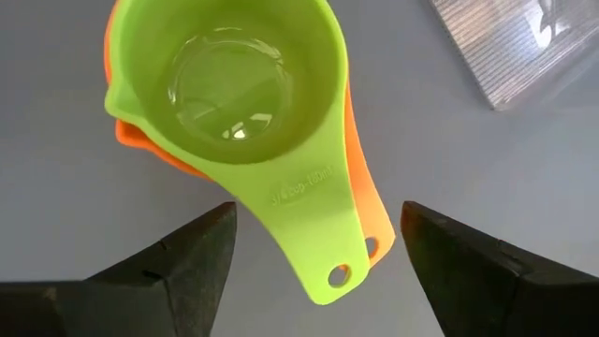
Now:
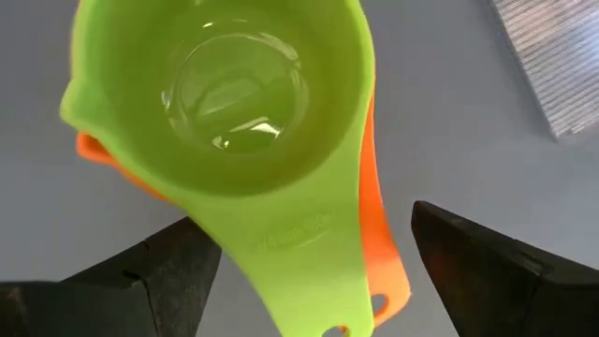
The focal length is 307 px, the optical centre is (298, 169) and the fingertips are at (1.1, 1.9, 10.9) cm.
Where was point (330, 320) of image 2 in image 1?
[335, 260]
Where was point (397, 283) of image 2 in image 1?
[383, 227]
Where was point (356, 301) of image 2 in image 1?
[353, 241]
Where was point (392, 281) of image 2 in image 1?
[379, 226]
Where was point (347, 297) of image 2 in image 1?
[346, 237]
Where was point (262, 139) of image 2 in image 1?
[256, 127]
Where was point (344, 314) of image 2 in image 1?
[345, 253]
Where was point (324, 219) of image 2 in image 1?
[322, 174]
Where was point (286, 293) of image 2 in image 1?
[297, 237]
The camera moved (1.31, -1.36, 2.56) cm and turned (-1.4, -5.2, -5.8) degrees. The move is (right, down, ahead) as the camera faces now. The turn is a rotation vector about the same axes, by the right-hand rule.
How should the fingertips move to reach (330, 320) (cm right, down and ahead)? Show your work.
In image 1: (335, 260)
Lens distortion: small
Corrected for the turn = (335, 260) rotated by (1.4, 5.2, 5.8) degrees = (354, 258)
Disparity in y = 258 - 320 = -62 px
Pixels from centre = 258 - 169 = 89 px
Depth = (focal length · move down - pixels from centre · move ahead) / disparity = (307 · (-1.36) - 89 · 2.56) / (-62) = (-417.52 - 227.84) / (-62) = -645.36 / (-62) = 10.4 cm
Right of the camera = (x - centre x) · depth / focal length = (330 - 298) · 10.4 / 307 = 1.1 cm
Down from the camera = (y - centre y) · depth / focal length = (320 - 169) · 10.4 / 307 = 5.1 cm
From the fingertips = (right, down, depth) - fingertips = (1.1, 5.1, 10.4) - (1.1, 1.9, 10.9) = (0.0, 3.2, -0.5) cm
Between the fingers? no
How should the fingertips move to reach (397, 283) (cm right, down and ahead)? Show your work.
In image 1: (383, 227)
Lens distortion: small
Corrected for the turn = (383, 227) rotated by (1.4, 5.2, 5.8) degrees = (407, 231)
Disparity in y = 231 - 283 = -52 px
Pixels from centre = 231 - 169 = 62 px
Depth = (focal length · move down - pixels from centre · move ahead) / disparity = (307 · (-1.36) - 62 · 2.56) / (-52) = (-417.52 - 158.72) / (-52) = -576.24 / (-52) = 11.1 cm
Right of the camera = (x - centre x) · depth / focal length = (397 - 298) · 11.1 / 307 = 3.6 cm
Down from the camera = (y - centre y) · depth / focal length = (283 - 169) · 11.1 / 307 = 4.1 cm
From the fingertips = (right, down, depth) - fingertips = (3.6, 4.1, 11.1) - (1.1, 1.9, 10.9) = (2.5, 2.2, 0.2) cm
Between the fingers? no
